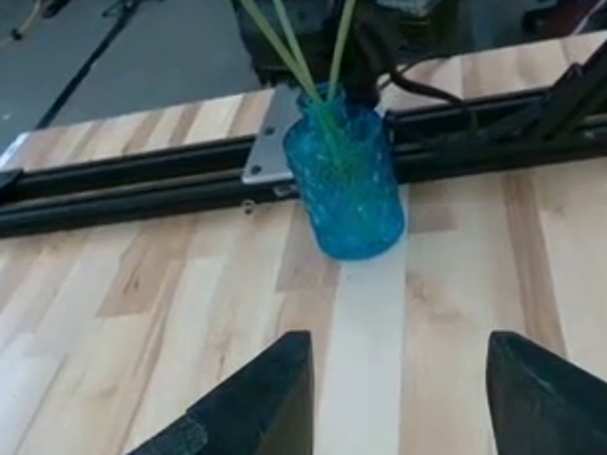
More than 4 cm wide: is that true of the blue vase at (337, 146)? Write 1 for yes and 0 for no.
1
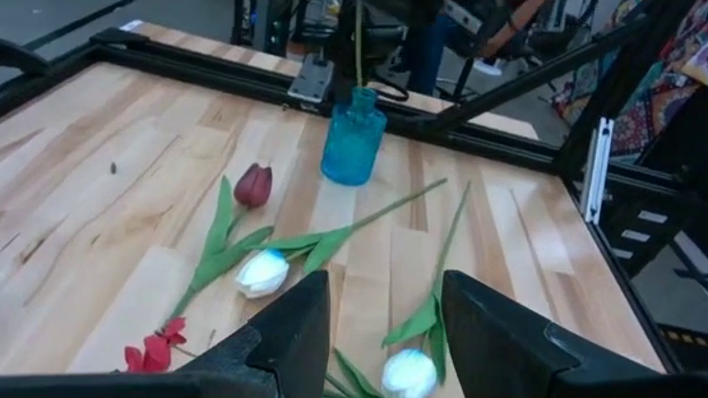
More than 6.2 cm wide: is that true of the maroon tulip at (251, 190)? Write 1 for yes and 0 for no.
0
